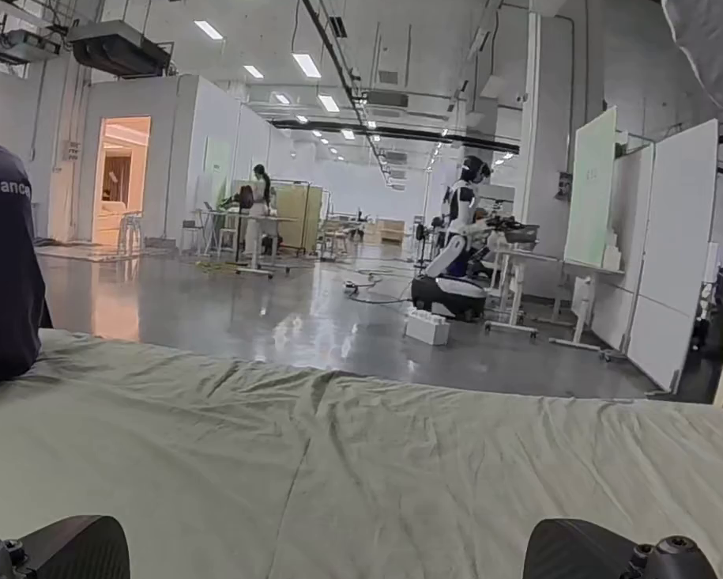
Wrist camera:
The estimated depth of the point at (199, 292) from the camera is 14.0 ft.
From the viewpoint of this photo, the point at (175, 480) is 1.6 ft away.
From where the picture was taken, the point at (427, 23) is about 21.4 ft away.
